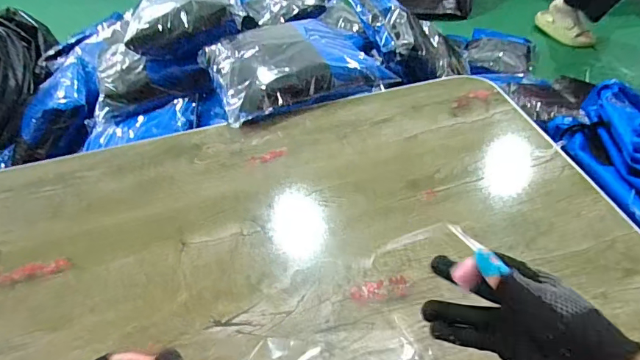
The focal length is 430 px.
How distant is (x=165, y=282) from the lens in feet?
1.732

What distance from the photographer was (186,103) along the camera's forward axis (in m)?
0.906

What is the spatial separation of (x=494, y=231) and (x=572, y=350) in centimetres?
25.5

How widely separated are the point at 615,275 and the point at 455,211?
19.1 centimetres

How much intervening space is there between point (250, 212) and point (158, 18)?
52.0cm

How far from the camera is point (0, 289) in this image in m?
0.541

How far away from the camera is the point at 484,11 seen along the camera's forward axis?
188.3 cm

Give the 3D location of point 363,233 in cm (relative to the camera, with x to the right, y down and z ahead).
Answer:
(5.6, 7.0, 56.0)

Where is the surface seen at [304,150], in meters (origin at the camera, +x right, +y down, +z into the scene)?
(-0.025, -0.047, 0.682)

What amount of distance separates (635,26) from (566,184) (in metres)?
1.373

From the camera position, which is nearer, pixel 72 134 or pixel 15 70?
pixel 72 134

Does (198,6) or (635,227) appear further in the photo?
(198,6)

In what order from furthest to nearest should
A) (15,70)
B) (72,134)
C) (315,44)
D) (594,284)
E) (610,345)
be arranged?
(15,70), (72,134), (315,44), (594,284), (610,345)

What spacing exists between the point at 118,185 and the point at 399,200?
422 millimetres

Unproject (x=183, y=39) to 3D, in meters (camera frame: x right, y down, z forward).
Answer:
(-0.279, -0.288, 0.875)

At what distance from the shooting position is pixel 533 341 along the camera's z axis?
329 mm

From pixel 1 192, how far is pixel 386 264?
1.943 ft

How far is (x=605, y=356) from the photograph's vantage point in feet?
0.956

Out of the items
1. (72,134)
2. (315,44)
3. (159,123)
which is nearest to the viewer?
(315,44)

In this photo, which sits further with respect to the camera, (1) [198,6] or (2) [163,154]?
(1) [198,6]

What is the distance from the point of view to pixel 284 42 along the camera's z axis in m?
0.795

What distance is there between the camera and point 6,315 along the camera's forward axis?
512mm

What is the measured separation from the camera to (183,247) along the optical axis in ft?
1.850
